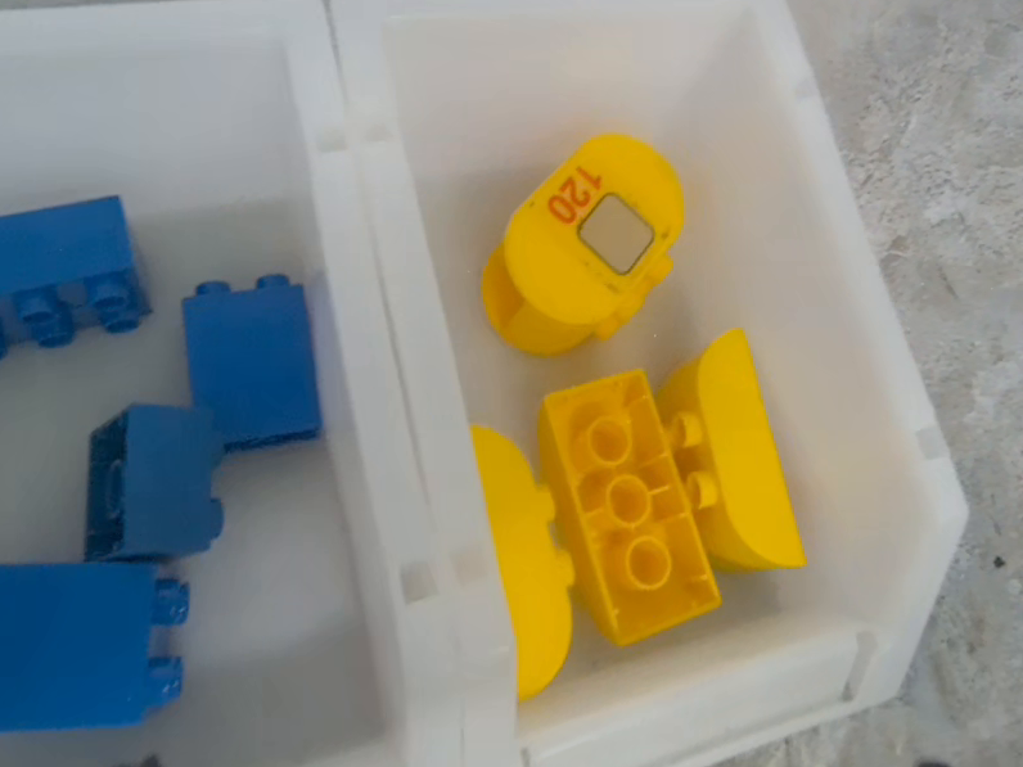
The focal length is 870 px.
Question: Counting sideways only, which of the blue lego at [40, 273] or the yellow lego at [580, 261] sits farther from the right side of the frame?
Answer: The blue lego

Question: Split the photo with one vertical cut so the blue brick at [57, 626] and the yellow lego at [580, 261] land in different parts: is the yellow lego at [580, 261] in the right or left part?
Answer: Right

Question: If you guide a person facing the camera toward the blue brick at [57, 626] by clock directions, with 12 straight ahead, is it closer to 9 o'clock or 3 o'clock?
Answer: 3 o'clock

